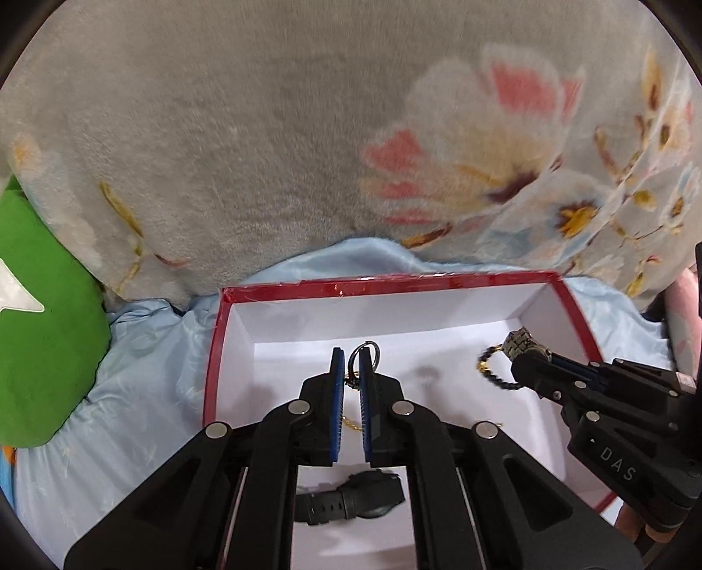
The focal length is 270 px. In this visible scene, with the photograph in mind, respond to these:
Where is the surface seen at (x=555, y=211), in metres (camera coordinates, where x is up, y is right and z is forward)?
(0.081, 0.224, 0.226)

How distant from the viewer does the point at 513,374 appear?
0.136 meters

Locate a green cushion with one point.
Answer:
[40,325]

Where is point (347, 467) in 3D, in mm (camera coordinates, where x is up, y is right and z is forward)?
(-157, -3, 194)

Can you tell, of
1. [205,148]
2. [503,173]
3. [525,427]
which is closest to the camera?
[205,148]

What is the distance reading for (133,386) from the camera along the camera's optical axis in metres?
0.198

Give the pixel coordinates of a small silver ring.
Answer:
[351,365]

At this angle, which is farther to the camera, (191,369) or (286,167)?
(191,369)

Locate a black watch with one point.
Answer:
(351,498)

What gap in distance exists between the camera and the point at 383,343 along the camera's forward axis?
27.1 centimetres

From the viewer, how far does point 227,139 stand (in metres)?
0.152

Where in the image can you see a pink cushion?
(685, 325)

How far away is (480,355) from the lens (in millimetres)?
264

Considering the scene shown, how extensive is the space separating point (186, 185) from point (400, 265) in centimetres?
20.5

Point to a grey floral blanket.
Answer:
[307,132]

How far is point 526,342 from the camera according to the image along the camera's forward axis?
5.49 inches

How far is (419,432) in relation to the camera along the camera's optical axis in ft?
0.217

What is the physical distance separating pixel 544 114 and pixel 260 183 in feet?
0.757

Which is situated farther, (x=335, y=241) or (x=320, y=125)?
(x=335, y=241)

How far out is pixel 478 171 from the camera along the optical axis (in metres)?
0.188

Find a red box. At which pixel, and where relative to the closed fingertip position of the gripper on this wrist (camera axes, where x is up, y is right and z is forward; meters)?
[386,281], offset (0.038, 0.028, 0.081)

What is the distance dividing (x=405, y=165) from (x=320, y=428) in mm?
182

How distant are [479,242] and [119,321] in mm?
467
